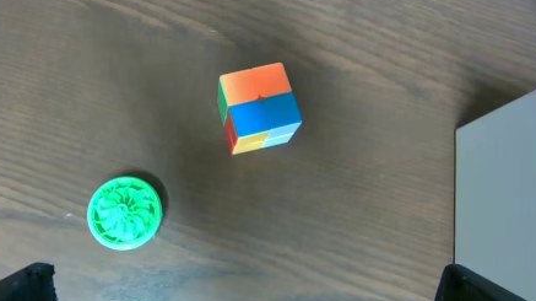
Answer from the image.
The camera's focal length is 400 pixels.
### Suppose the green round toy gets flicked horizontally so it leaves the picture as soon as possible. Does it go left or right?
left

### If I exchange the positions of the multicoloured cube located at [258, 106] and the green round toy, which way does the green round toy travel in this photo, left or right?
right

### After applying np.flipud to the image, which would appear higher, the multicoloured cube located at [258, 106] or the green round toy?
the green round toy

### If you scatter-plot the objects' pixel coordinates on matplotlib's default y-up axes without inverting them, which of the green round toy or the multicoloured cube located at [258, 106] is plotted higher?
the green round toy

